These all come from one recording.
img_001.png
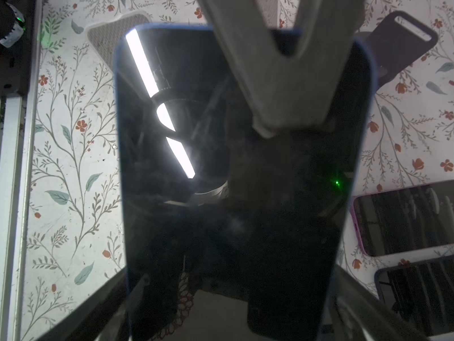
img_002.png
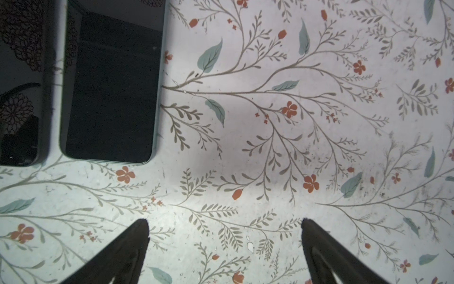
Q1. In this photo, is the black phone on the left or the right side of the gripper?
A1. left

